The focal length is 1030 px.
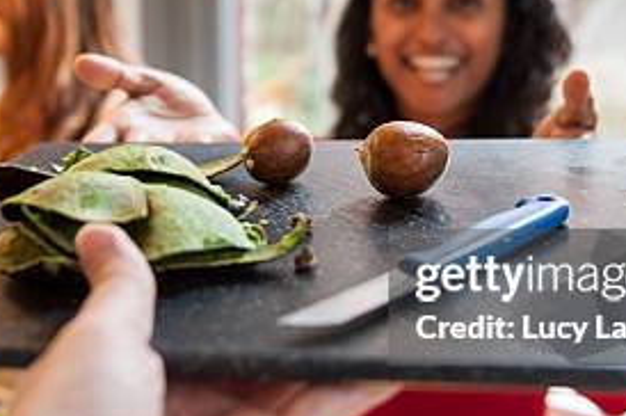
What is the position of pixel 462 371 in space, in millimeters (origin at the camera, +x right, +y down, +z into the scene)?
(63, 69, 443)

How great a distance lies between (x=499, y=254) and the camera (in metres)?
0.54

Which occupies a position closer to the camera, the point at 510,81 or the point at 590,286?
the point at 590,286

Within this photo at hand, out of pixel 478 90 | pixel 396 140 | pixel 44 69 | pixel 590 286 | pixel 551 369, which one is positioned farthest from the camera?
pixel 44 69

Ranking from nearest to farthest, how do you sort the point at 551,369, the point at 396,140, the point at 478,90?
1. the point at 551,369
2. the point at 396,140
3. the point at 478,90

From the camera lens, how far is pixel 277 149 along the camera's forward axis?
0.66 m

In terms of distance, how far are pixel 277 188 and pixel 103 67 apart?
270mm

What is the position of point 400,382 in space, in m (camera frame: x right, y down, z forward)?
(0.04, 0.08, 0.46)

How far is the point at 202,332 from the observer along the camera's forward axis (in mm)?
472

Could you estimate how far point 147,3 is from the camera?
1.87 meters

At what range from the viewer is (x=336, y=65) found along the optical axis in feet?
4.64

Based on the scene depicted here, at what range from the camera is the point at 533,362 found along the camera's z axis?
45 centimetres

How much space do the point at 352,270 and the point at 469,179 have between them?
17cm

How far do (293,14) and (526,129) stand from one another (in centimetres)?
72

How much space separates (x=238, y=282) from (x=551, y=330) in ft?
0.50

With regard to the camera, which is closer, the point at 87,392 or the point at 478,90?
the point at 87,392

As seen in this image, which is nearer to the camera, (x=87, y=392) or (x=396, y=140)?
(x=87, y=392)

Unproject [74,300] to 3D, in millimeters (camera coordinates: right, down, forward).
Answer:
(-118, 46, 508)

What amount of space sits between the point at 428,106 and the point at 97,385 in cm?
85

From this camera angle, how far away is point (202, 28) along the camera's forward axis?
185cm

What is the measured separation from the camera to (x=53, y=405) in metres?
0.48

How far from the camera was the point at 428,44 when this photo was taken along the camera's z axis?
121 cm

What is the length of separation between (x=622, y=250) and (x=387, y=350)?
17cm
